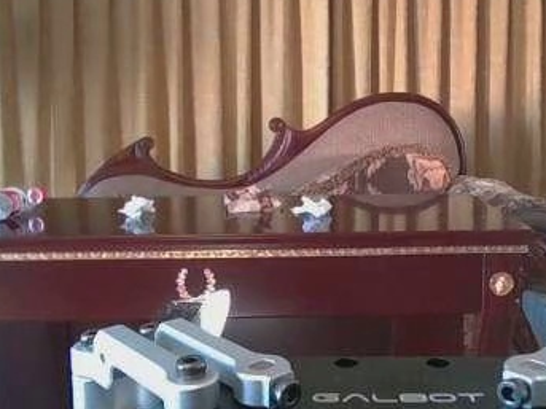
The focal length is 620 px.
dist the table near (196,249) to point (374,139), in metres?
I'd say 1.625 metres.
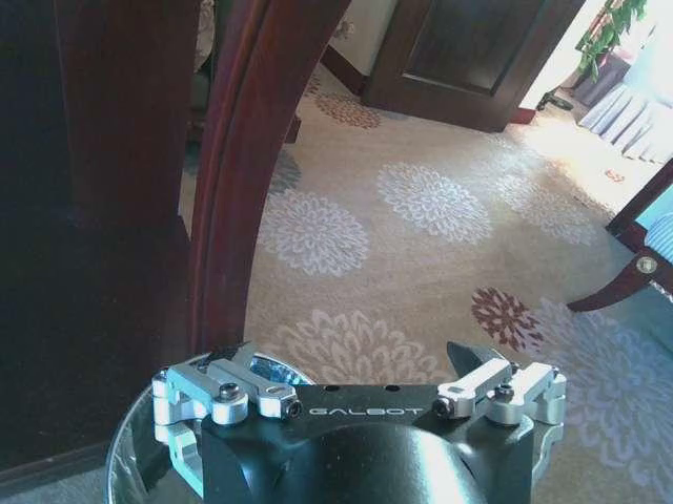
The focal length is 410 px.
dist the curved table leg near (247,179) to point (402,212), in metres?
I'd say 0.935 metres.
